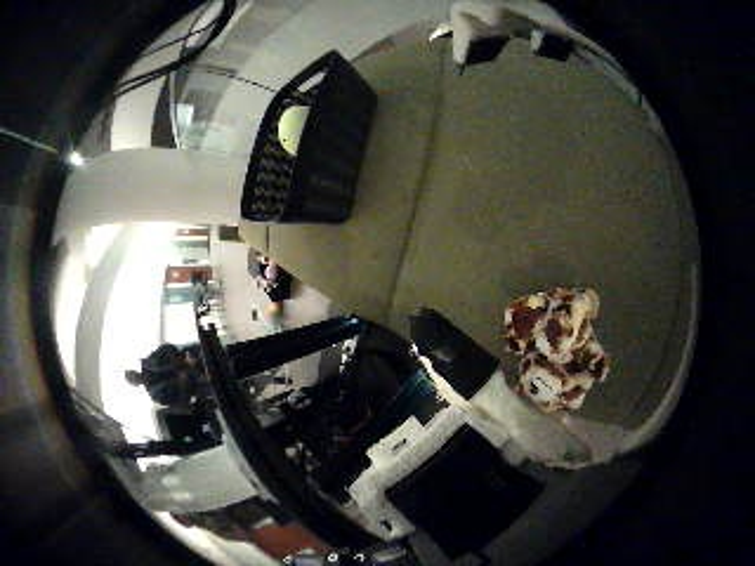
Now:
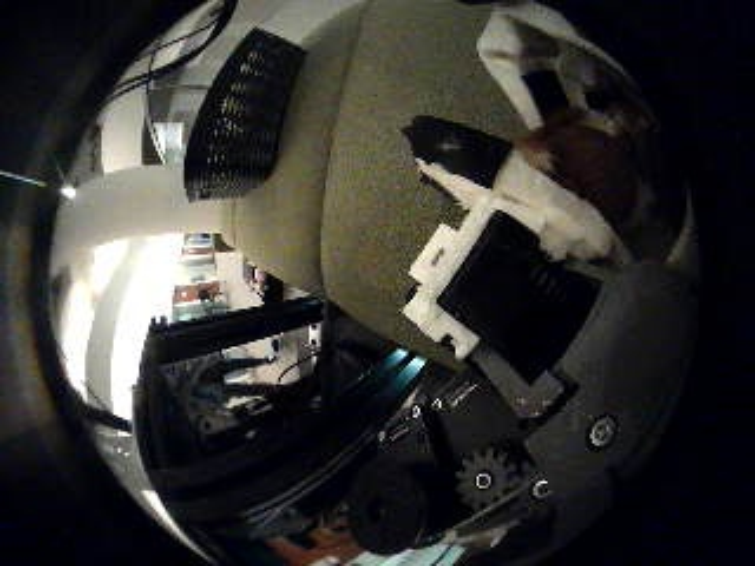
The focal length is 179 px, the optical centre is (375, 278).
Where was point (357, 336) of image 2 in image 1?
[389, 346]
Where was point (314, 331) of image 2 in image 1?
[350, 341]
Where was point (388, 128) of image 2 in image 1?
[459, 246]
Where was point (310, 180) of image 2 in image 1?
[390, 248]
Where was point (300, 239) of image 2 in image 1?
[375, 285]
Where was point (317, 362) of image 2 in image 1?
[346, 362]
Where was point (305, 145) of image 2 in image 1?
[387, 217]
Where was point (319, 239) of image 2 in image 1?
[393, 290]
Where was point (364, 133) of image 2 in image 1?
[442, 240]
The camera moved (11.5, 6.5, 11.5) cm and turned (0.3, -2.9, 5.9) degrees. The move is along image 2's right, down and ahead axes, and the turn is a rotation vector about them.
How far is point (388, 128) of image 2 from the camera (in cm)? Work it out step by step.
Same point in image 1: (459, 246)
Lens distortion: too large to triangulate
Depth by eye ≈ 11.8 cm
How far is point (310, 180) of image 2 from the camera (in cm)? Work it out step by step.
Same point in image 1: (390, 248)
Lens distortion: too large to triangulate
Depth by eye ≈ 19.2 cm
